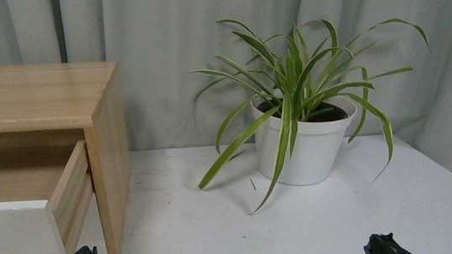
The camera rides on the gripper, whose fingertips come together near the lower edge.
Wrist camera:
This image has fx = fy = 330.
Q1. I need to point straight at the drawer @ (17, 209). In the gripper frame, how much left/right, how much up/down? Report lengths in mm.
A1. left: 129mm, down: 70mm

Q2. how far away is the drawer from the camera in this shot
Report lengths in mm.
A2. about 234mm

